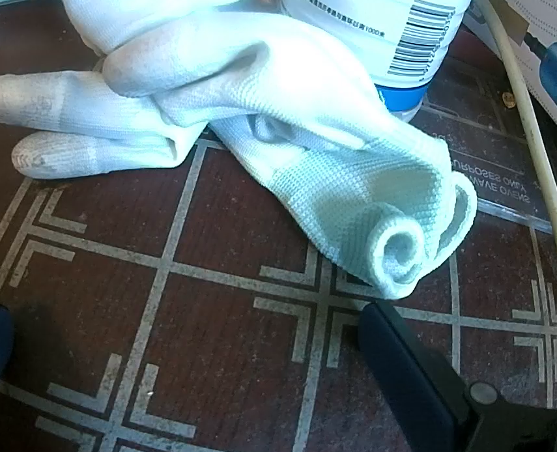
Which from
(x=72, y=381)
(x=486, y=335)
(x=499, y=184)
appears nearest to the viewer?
(x=72, y=381)

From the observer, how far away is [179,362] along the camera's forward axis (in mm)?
102

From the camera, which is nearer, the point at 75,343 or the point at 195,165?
the point at 75,343

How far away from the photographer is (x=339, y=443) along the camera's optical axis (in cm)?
9.8

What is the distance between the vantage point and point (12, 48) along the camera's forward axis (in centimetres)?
15.9

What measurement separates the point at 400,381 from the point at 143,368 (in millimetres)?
66

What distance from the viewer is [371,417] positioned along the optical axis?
10.4cm

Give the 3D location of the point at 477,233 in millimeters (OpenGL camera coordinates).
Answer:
(82, -4, -150)

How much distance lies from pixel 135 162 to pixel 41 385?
0.076 meters

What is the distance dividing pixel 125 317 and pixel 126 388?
0.81 inches

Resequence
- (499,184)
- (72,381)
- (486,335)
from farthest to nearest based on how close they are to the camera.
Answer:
(499,184) → (486,335) → (72,381)

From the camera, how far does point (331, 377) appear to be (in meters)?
0.108

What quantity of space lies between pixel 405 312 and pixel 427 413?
2.17 inches

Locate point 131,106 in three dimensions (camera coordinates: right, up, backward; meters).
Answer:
(-0.043, 0.036, -0.111)

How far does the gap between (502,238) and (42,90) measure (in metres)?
0.180

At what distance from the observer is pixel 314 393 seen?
0.344 feet

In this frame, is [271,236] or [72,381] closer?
[72,381]

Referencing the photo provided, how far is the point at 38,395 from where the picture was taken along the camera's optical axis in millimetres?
87

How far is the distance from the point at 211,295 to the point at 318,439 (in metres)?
0.052

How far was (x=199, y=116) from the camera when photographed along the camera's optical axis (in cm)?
11.2

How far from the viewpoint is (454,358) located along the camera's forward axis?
12.1cm

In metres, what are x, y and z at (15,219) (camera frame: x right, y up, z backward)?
(-0.085, 0.001, -0.112)
